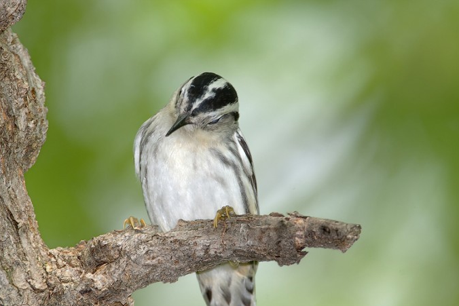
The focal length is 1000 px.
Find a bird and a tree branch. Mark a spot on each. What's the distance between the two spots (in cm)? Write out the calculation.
Bird: pixel (209, 189), depth ≈ 37.6 cm
Tree branch: pixel (174, 260), depth ≈ 28.8 cm
Difference in the image plane ≈ 2.9 cm
Depth difference = 37.6 - 28.8 = 8.8 cm
Distance = √(difference in the image plane² + depth difference²) = √(2.9² + 8.8²) = 9.3 cm
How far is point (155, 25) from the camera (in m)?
0.401
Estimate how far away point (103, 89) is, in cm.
39.7
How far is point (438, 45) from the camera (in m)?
0.374
